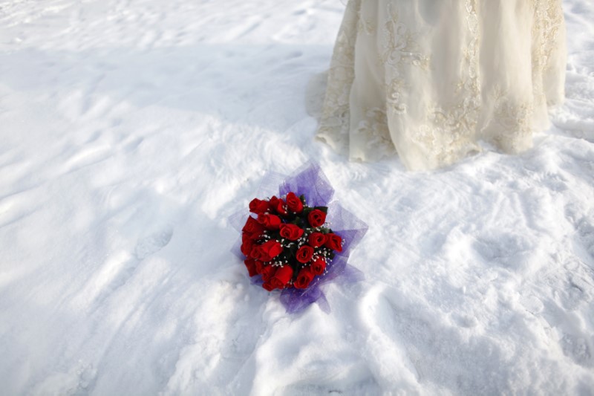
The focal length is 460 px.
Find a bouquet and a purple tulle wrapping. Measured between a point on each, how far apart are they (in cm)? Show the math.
Bouquet: pixel (298, 239), depth ≈ 127.3 cm
Purple tulle wrapping: pixel (338, 226), depth ≈ 139.1 cm
Difference in the image plane ≈ 12.7 cm
Depth difference = 139.1 - 127.3 = 11.8 cm
Straight-line distance = √(difference in the image plane² + depth difference²) = √(12.7² + 11.8²) = 17.3 cm
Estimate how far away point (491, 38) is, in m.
1.504
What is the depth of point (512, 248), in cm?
135.3
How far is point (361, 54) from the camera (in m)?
1.636
